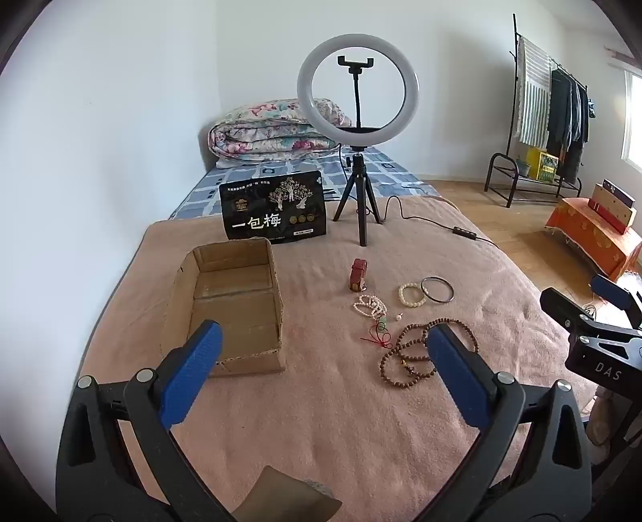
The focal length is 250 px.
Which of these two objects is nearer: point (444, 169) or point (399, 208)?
point (399, 208)

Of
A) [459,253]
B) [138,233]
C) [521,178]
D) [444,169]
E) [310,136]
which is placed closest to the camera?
[459,253]

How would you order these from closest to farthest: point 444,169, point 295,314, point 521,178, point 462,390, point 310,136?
point 462,390
point 295,314
point 310,136
point 521,178
point 444,169

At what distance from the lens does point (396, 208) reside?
2.363 feet

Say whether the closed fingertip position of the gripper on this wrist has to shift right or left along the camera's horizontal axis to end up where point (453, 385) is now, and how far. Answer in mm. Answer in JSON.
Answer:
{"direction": "right", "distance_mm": 51}

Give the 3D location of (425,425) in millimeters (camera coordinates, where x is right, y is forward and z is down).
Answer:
(131, 238, 219)

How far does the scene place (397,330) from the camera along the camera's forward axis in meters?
0.369

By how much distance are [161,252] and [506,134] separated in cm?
274.0

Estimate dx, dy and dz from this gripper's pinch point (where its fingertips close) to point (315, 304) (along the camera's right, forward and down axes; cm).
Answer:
(-1.1, 28.9, 5.3)

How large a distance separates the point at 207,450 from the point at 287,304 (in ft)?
0.908

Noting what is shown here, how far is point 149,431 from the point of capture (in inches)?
1.62

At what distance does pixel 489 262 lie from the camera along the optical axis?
49.7cm

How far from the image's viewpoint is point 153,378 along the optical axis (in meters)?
0.063

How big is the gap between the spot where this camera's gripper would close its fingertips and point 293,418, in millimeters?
218

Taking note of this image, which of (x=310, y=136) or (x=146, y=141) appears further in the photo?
(x=310, y=136)

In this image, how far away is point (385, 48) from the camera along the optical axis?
1.165ft

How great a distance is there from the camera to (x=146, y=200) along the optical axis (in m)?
0.610

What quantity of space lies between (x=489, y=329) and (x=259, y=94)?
1.733 m

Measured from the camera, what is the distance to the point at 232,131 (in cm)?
107.2

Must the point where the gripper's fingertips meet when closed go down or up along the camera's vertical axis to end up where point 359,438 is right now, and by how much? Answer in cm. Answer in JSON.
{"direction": "down", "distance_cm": 18.8}

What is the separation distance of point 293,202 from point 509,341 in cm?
53.1

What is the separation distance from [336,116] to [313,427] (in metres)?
1.242

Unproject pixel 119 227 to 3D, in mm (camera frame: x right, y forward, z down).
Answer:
(-523, 478, -67)

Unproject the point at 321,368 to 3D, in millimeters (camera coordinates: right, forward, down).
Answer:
(-2, 319, 161)

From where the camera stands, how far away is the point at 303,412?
0.266m

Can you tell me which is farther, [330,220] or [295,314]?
[330,220]

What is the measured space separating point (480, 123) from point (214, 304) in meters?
2.378
